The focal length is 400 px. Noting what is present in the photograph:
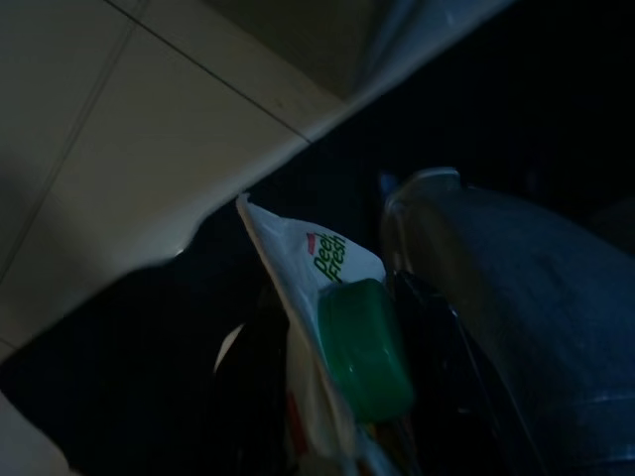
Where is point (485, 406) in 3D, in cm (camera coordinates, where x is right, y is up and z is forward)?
(2.7, -2.7, 6.3)

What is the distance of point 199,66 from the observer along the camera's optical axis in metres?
0.62

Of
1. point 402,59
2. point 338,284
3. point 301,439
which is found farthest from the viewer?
point 402,59

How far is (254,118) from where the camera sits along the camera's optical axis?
0.62 metres

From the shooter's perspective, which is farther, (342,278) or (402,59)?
(402,59)

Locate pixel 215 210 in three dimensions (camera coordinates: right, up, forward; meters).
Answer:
(-0.166, 0.045, 0.643)

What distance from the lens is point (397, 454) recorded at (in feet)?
0.24

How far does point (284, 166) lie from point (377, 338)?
0.57m

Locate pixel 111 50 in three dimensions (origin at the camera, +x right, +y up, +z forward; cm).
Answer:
(-32.7, 29.8, 62.0)

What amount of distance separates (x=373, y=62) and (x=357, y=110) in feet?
0.23

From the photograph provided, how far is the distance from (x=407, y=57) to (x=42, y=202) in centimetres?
64.3

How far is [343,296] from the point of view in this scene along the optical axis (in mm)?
78

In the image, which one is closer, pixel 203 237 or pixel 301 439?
pixel 301 439

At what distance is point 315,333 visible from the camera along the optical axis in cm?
7.3

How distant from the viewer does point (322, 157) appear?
0.62m

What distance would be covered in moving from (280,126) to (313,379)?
0.59m

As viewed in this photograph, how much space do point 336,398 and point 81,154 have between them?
0.72 meters

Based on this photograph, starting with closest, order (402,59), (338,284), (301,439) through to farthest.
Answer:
(301,439) < (338,284) < (402,59)

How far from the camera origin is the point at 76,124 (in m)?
0.64

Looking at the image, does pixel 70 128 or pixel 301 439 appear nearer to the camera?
pixel 301 439

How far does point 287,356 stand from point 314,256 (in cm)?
2.5

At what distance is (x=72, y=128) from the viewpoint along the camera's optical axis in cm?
64.3

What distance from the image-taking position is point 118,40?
2.026 feet
